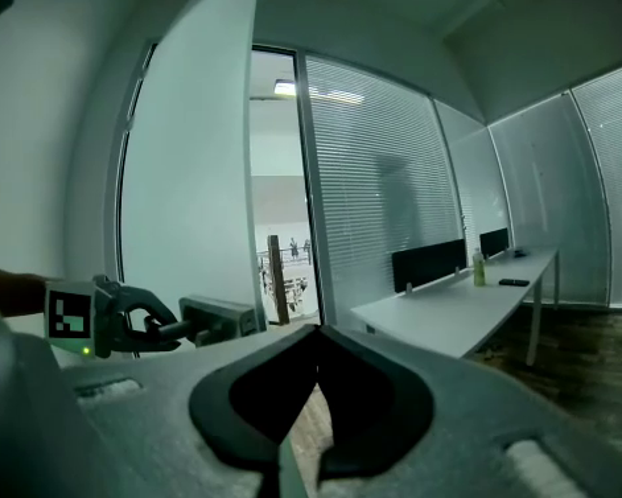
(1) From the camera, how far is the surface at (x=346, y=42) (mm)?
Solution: I'd say 984 mm.
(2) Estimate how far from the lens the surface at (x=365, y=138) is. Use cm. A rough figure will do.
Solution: Roughly 107 cm.
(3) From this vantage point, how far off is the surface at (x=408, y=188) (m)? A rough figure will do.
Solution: Maybe 1.18 m.
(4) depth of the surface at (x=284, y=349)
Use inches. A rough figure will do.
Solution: 3 in or so.
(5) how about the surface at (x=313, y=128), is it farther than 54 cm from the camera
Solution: Yes
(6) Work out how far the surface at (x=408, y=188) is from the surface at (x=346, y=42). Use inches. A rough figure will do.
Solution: My estimate is 46 in.
